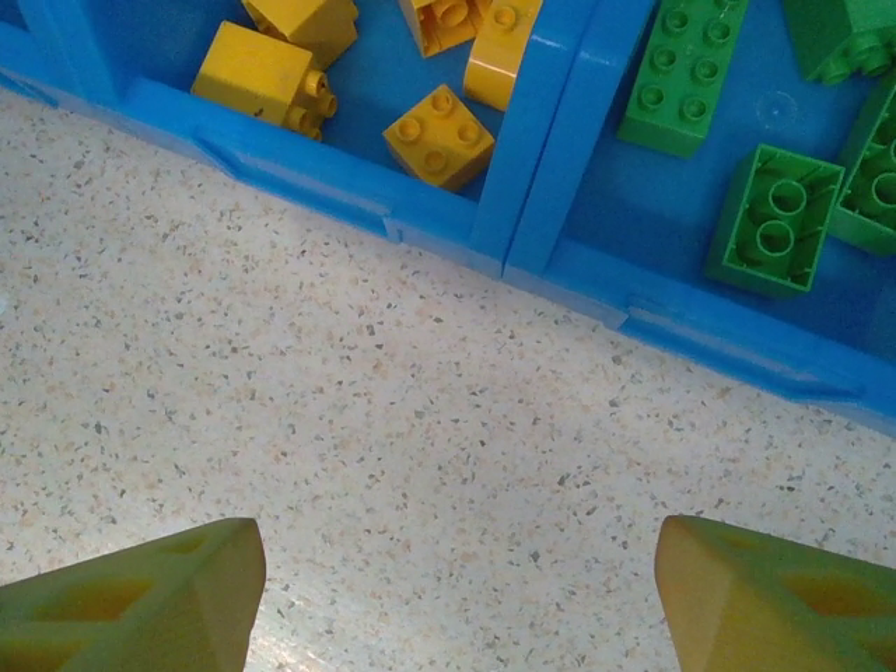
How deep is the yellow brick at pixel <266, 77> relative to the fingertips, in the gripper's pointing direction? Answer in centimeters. 15.7 cm
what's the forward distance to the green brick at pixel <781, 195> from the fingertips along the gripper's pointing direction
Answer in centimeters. 14.0 cm
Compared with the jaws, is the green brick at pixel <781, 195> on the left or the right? right
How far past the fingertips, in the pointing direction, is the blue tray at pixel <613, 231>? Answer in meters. 0.152 m
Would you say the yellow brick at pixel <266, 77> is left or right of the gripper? left
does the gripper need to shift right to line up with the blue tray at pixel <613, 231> yep
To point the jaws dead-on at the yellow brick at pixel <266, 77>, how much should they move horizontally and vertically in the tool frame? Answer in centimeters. left by 7.0 cm; up by 7.1 cm
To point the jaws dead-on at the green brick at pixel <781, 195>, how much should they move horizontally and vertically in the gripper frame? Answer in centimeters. right by 12.3 cm; up by 3.1 cm
